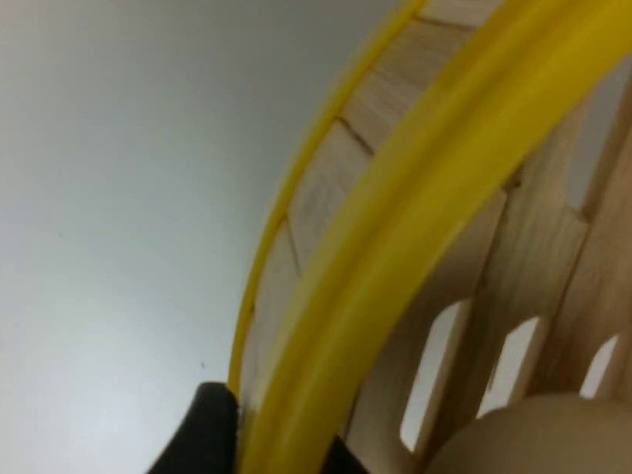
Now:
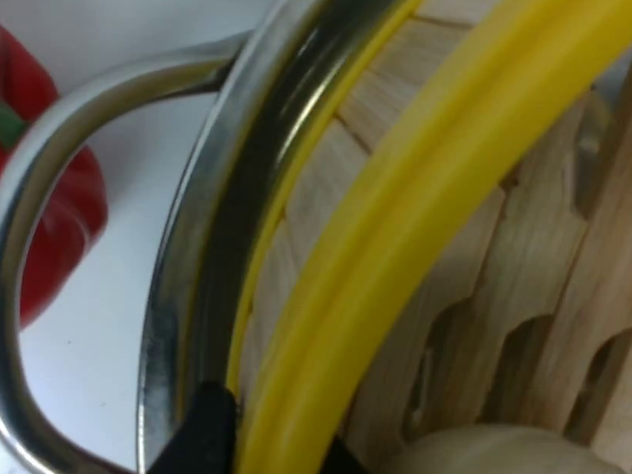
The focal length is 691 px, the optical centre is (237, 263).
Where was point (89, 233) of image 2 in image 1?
out of view
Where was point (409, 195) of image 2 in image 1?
moved
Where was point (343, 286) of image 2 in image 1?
moved
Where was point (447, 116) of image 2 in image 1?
moved
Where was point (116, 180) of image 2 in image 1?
out of view
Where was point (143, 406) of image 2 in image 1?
out of view
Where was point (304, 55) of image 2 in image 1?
out of view
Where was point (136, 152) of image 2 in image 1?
out of view
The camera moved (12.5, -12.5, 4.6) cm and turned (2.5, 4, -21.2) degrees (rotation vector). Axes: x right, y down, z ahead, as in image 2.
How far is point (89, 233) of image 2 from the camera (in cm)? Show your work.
Same point in image 1: out of view, so can't triangulate
Estimated depth: about 14.9 cm
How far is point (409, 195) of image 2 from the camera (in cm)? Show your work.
Same point in image 1: it moved, so can't triangulate
Estimated depth: about 6.5 cm
